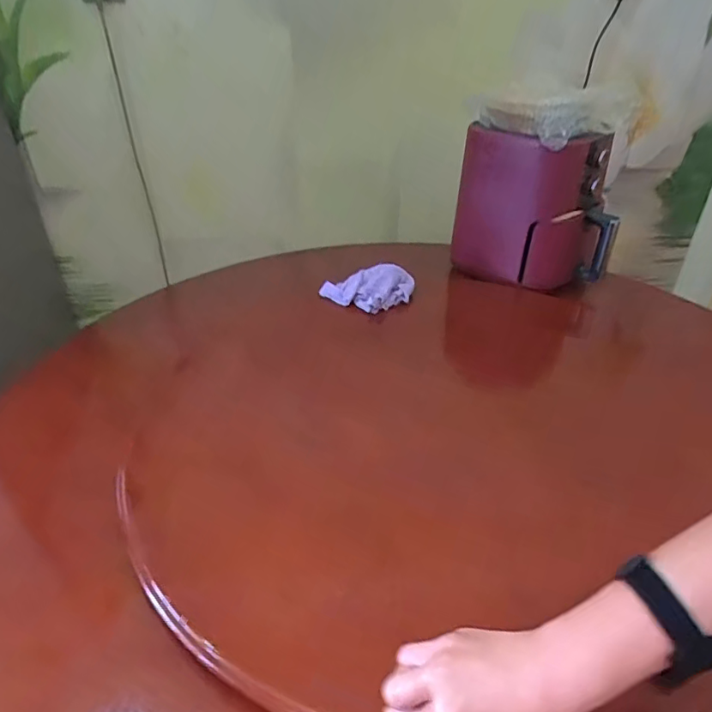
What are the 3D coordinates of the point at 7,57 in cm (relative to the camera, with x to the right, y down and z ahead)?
(-74.5, -63.7, 115.1)

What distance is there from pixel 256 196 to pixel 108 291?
0.505 metres

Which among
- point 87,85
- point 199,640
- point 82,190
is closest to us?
point 199,640

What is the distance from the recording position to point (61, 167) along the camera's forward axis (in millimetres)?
1303

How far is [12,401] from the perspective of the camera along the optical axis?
2.874 feet

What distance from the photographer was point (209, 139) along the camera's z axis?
1.464m

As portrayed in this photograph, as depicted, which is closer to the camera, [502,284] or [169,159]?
[502,284]

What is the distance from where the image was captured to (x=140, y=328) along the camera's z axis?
1.271 m

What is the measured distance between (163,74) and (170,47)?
3.52 inches

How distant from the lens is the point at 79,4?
111.0cm

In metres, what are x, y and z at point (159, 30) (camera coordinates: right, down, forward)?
(-0.435, -0.720, 1.191)

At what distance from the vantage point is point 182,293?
1.258 meters

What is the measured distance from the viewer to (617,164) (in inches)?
59.54

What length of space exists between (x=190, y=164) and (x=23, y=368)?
2.547ft

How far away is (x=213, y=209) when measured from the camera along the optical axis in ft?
5.484

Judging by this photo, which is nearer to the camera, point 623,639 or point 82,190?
point 623,639

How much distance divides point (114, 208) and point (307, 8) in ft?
2.224

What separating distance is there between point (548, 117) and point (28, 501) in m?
1.092

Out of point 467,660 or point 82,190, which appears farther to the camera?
point 82,190

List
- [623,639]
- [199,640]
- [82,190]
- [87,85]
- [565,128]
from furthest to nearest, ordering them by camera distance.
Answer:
[82,190] > [87,85] > [565,128] > [199,640] > [623,639]

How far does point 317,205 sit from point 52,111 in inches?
26.76

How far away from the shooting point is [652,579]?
1.168 feet

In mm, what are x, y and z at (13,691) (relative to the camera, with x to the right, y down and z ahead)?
(-316, 310, 497)
